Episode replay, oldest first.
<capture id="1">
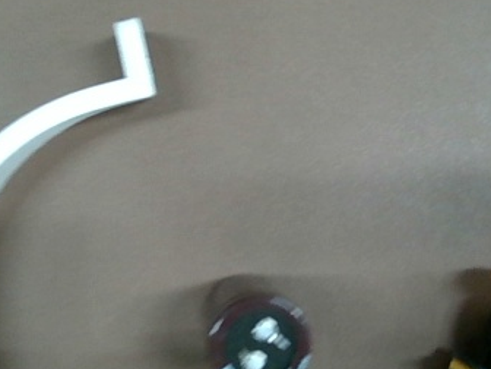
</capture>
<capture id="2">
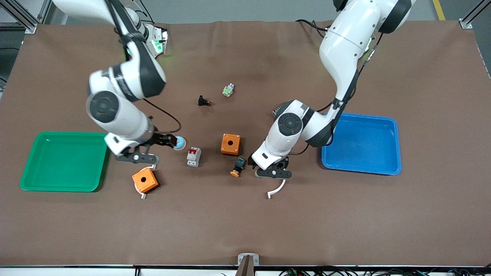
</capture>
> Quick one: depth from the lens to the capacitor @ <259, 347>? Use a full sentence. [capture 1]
From the lens, the capacitor @ <259, 347> is about 15.8 cm away.
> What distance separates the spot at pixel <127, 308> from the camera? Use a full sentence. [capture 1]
Relative to the camera, the spot at pixel <127, 308> sits at a depth of 19.7 cm.
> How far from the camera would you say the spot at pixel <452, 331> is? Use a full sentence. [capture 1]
Measured from the camera, the spot at pixel <452, 331> is 21.0 cm away.
